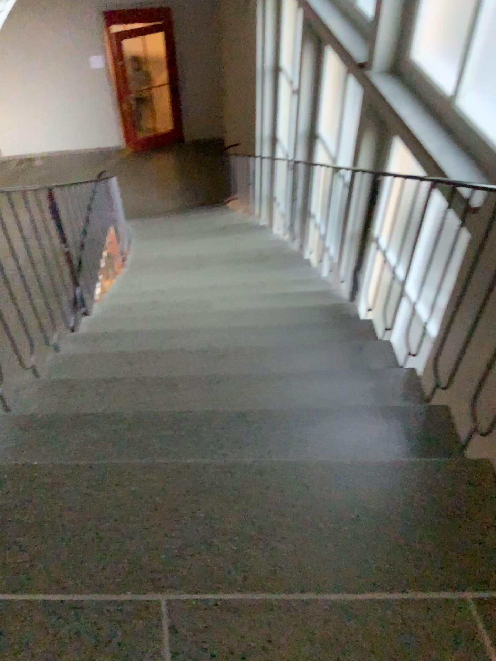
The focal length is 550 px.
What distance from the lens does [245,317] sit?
317 cm

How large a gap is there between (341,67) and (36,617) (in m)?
3.88

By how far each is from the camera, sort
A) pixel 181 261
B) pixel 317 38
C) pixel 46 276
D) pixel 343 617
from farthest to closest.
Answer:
pixel 181 261
pixel 317 38
pixel 46 276
pixel 343 617

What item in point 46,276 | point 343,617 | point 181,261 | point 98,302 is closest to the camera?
point 343,617

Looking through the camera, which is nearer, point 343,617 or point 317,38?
point 343,617

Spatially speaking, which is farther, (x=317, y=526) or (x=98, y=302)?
(x=98, y=302)

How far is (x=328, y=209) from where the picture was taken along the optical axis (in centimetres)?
416

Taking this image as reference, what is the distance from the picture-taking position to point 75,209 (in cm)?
330

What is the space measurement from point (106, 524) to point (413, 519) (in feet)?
2.68

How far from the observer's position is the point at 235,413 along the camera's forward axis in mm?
1977

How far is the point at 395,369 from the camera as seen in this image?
7.61 ft

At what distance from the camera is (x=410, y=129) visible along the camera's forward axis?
3033 mm

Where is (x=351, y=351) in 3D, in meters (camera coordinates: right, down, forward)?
(0.49, 0.13, 2.56)

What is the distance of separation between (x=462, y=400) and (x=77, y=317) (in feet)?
6.94

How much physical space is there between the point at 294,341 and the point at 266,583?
1512 mm

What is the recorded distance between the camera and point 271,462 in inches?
63.5

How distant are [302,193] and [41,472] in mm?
3512

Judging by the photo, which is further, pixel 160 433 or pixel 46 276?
pixel 46 276

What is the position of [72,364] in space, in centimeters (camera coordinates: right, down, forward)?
(-78, 18, 247)

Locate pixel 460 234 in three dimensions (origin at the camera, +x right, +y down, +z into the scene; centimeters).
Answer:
(102, -42, 265)

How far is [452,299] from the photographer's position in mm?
2420

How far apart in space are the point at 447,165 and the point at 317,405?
1509 mm

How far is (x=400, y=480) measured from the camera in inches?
61.2
